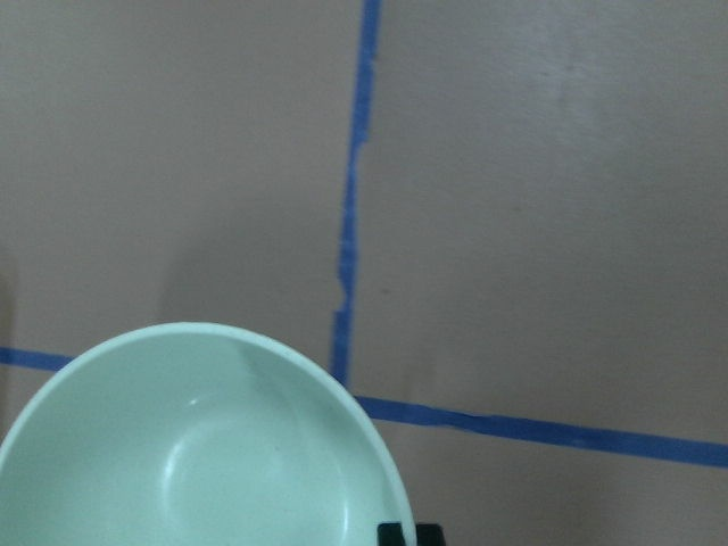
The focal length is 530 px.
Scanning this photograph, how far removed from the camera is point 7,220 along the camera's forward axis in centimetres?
31.3

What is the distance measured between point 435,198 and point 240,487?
15.4 centimetres

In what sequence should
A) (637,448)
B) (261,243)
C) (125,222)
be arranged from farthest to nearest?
(125,222) → (261,243) → (637,448)

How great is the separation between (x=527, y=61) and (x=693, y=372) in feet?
0.52

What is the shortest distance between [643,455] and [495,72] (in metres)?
0.19

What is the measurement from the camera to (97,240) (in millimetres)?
297

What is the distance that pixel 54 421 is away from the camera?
189 mm

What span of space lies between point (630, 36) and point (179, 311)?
0.851 feet

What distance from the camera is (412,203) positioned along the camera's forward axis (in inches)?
10.12

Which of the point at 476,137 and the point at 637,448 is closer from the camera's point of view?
the point at 637,448

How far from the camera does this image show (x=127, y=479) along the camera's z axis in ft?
0.68

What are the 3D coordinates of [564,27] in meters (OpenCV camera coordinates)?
(0.094, -0.115, 0.249)

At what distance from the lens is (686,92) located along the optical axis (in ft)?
0.77

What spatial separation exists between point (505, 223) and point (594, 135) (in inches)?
2.21

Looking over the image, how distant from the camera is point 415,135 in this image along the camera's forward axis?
0.853ft

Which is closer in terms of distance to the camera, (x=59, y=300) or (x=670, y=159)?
(x=670, y=159)

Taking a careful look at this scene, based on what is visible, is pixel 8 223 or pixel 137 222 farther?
pixel 8 223

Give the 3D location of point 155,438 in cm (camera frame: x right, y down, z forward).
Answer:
(-8.4, 6.7, 20.9)

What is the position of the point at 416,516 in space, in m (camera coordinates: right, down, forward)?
(0.024, 0.113, 0.242)

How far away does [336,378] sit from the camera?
0.844ft

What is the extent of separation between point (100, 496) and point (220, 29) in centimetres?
24.0

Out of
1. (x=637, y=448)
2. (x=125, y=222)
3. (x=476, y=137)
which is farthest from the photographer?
(x=125, y=222)

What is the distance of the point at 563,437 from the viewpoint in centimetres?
23.1
